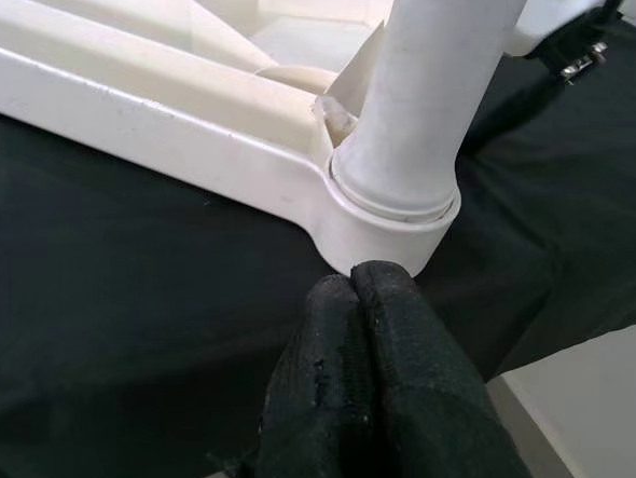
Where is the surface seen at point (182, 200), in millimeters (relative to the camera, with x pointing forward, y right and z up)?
(233, -72, 21)

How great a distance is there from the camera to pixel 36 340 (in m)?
0.175

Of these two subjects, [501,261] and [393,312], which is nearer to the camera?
[393,312]

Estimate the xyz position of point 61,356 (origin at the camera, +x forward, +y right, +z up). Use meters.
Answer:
(0.171, -0.100, -0.046)

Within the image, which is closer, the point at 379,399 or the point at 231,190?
the point at 379,399

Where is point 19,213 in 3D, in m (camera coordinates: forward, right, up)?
(0.213, -0.144, 0.013)

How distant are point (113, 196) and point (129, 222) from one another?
2.0 cm

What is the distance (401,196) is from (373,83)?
5.7cm

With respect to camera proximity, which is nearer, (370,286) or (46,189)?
(370,286)

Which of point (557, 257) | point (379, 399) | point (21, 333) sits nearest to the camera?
point (379, 399)

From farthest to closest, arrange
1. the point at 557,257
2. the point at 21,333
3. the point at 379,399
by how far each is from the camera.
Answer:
1. the point at 557,257
2. the point at 21,333
3. the point at 379,399

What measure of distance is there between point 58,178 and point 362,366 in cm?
22.4

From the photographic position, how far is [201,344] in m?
0.185

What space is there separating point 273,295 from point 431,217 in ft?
0.265

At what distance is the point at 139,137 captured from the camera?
0.222 metres

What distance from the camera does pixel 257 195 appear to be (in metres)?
0.223

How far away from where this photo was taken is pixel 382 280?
83 millimetres

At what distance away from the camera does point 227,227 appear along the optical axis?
0.227 meters

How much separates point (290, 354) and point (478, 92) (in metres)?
0.142

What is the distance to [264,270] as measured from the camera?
0.214m

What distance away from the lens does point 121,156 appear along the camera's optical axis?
0.238 m

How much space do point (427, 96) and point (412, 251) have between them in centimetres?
6.9

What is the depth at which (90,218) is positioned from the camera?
0.712ft
